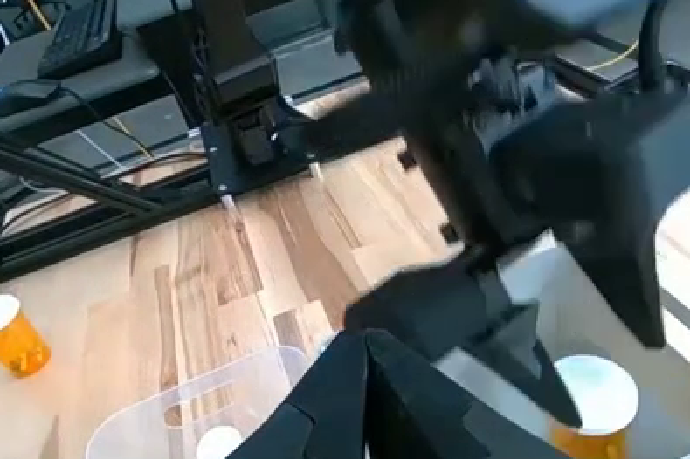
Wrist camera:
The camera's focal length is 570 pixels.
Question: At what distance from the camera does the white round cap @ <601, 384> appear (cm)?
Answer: 28.8

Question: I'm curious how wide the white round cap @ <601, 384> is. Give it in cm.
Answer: 3.2

